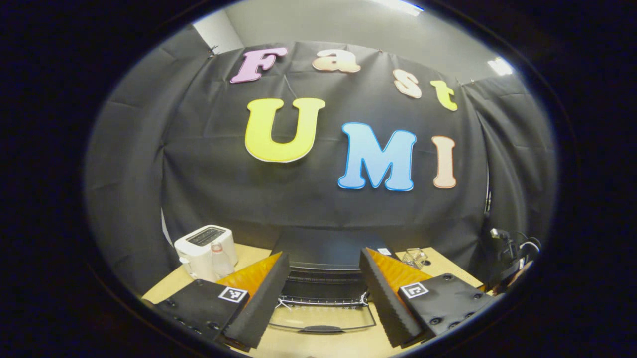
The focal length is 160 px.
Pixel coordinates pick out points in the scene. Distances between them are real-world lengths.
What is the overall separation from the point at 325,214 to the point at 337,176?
184 mm

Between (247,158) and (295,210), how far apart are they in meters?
0.32

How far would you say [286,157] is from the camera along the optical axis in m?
0.61

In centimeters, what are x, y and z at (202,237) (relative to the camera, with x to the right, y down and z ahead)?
(-38.2, 20.5, 38.5)

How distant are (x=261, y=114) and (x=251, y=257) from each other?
692 mm

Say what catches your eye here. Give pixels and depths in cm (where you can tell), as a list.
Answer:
- door [323, 318]
- plastic bottle [219, 256]: 30.1 cm

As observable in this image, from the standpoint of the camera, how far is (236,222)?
64.0 centimetres

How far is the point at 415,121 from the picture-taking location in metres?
0.61

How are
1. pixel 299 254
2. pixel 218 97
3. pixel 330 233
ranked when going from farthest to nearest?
pixel 218 97, pixel 330 233, pixel 299 254

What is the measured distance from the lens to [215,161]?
1.975ft

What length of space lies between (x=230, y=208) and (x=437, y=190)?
1003mm

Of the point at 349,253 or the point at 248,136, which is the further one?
the point at 248,136

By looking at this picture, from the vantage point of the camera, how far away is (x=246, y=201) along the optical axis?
0.63 metres

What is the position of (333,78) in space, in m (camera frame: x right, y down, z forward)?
(0.064, -0.552, 0.591)

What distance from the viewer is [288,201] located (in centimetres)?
63.5

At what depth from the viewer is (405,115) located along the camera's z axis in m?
0.60

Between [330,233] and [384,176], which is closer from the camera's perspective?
[330,233]

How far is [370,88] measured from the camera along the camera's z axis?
23.29 inches
